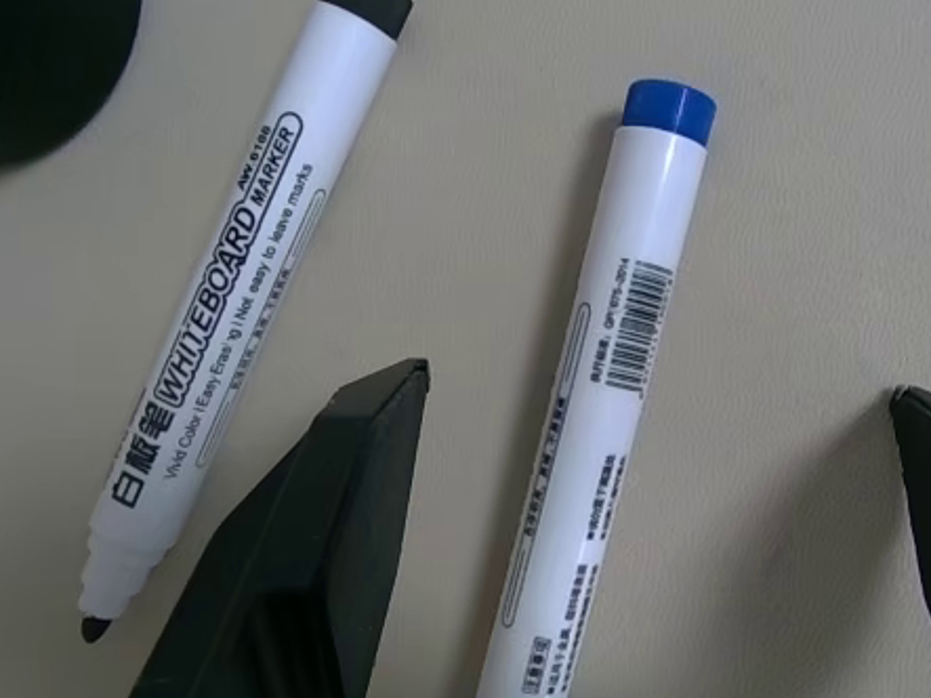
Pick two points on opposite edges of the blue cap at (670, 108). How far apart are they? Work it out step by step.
Real span ≈ 1.4 cm
Edges: (626, 97), (712, 120)
Span in pixels = √((712 - 626)² + (120 - 97)²) = 89 px
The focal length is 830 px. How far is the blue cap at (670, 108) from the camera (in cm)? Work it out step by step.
Distance from the camera = focal length × real span / span in pixels = 830 × 1.4 / 89 = 13.1 cm
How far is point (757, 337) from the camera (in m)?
0.139
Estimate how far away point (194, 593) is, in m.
0.078
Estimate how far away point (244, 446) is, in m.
0.149
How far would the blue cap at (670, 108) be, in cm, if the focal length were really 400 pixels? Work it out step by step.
Distance from the camera = focal length × real span / span in pixels = 400 × 1.4 / 89 = 6.3 cm
